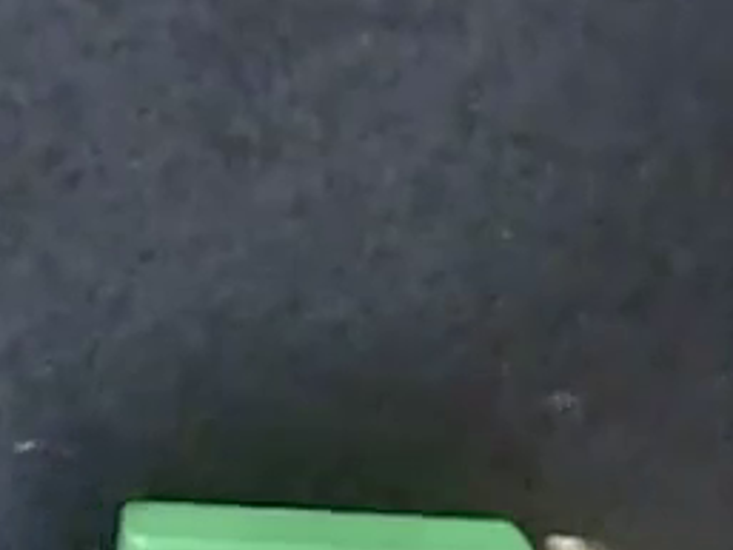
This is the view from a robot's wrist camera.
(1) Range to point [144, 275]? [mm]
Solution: 101 millimetres
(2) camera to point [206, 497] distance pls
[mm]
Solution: 108 millimetres
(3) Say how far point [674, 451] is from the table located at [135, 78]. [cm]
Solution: 6 centimetres
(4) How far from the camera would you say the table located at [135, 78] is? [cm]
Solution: 10 centimetres
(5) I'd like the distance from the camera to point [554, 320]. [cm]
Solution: 11 centimetres
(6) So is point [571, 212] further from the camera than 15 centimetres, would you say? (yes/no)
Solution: no
